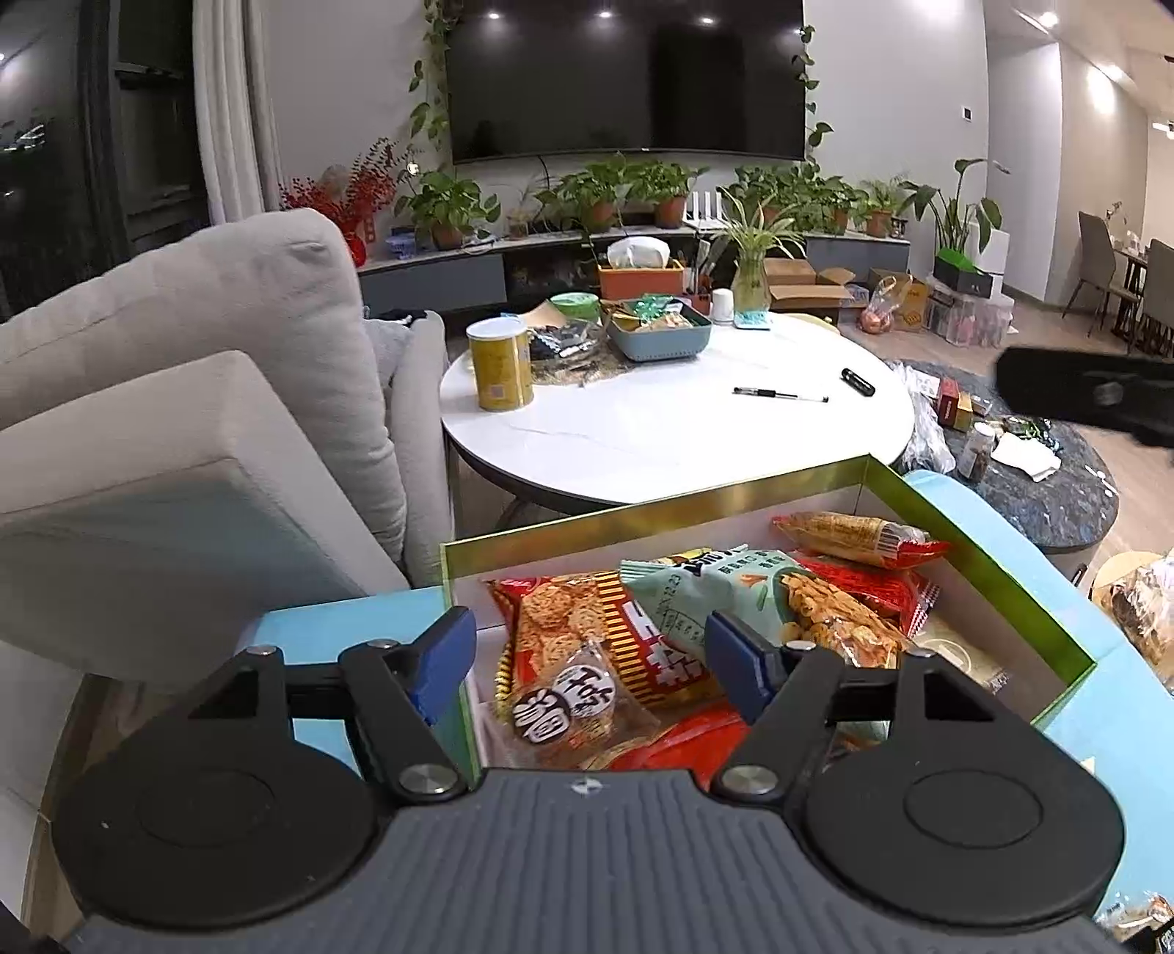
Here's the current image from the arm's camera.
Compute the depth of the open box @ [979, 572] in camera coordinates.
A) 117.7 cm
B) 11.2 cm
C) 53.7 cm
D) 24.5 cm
D
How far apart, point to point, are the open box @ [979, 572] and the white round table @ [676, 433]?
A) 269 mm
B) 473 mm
B
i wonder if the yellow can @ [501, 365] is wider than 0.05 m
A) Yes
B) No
A
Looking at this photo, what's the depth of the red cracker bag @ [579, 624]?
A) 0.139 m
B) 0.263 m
B
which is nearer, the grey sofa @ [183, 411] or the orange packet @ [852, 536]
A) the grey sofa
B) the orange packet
A
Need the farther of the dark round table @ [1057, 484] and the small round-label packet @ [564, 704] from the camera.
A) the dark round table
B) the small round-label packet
A
